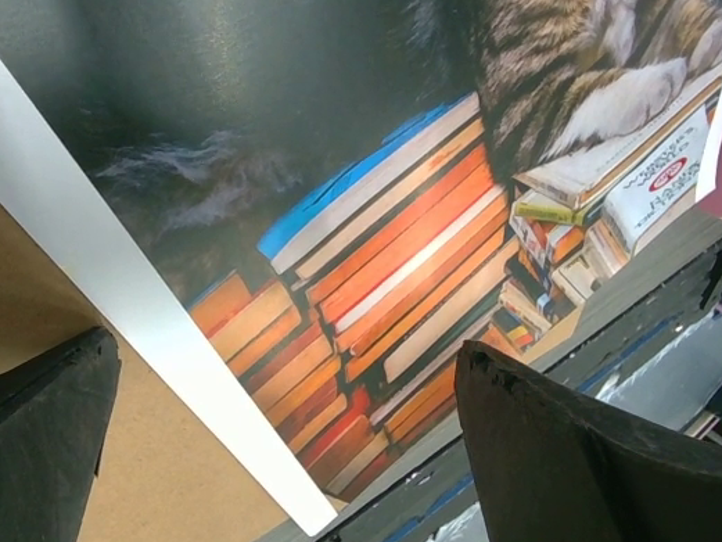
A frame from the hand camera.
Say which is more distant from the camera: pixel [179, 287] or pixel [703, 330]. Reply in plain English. The more distant is pixel [703, 330].
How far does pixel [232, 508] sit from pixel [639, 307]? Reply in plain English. It comes to 332 millimetres.
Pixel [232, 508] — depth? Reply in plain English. Somewhere near 229 millimetres.
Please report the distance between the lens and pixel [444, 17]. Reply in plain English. Maybe 164 millimetres.
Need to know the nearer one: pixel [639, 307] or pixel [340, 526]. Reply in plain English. Going with pixel [340, 526].
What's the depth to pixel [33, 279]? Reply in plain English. Depth: 126 millimetres.
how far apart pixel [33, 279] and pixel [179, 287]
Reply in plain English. roughly 38 millimetres
